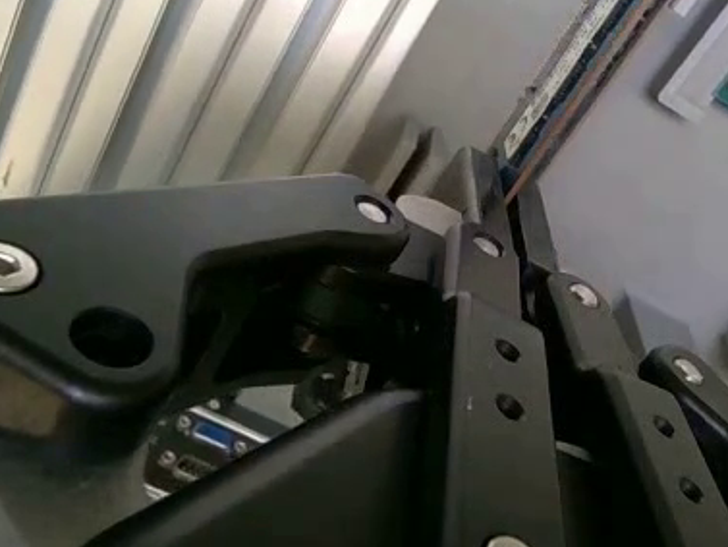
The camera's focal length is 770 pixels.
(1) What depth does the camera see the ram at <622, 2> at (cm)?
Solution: Roughly 13.3 centimeters.
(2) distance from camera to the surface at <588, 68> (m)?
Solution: Roughly 0.137 meters.
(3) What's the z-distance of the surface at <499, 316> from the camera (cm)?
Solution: Roughly 9.8 centimeters.
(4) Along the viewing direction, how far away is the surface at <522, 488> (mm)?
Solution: Roughly 72 millimeters.
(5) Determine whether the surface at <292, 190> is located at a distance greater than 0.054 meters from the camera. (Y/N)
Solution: Y.
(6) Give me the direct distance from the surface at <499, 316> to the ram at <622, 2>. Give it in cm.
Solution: Roughly 7.2 centimeters.
